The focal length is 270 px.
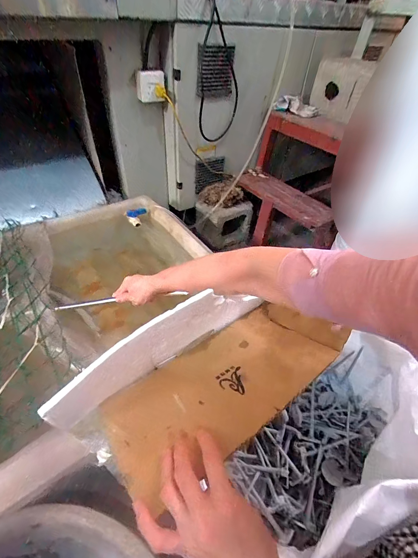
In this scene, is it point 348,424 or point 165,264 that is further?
point 165,264

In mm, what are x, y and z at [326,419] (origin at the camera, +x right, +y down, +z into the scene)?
(219, 261, 504)

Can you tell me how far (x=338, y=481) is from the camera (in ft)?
1.47

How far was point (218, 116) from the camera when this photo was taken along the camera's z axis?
1.15m

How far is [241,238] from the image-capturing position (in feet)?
4.50

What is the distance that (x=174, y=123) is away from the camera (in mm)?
1042

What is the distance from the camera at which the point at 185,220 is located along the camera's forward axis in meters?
1.34

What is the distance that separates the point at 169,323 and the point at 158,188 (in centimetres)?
99.0

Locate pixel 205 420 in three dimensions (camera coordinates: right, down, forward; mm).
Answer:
(-4, 173, 332)

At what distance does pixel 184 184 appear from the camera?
1.22 meters

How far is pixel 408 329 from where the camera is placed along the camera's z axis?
21.7 centimetres

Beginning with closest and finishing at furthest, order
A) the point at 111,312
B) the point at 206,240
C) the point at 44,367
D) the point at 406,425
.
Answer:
the point at 406,425 → the point at 44,367 → the point at 111,312 → the point at 206,240

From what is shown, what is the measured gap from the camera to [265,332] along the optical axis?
453 mm

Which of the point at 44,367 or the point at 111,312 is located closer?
the point at 44,367

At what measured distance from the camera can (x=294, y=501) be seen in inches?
16.95

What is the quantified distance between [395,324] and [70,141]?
1.23 meters

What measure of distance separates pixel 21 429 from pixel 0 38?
3.445ft

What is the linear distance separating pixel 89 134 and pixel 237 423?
1151 mm

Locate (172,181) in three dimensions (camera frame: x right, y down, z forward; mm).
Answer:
(-161, -434, 1206)

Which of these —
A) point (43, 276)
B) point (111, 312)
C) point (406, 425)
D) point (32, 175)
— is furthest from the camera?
point (32, 175)

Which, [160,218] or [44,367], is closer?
[44,367]

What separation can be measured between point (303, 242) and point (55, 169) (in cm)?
115.9

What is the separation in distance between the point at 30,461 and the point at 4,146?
102.6cm
